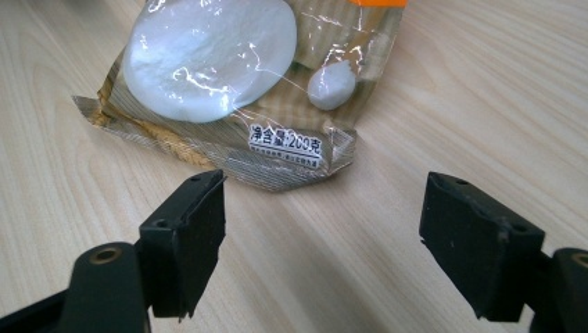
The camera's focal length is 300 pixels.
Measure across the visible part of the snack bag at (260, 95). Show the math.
Physical span ≈ 14.2 cm
Edges: (99, 95), (369, 95)
Span in the image = 369 − 99 = 270 px
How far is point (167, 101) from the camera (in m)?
0.144
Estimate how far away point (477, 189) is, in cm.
8.0
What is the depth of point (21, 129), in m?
0.179
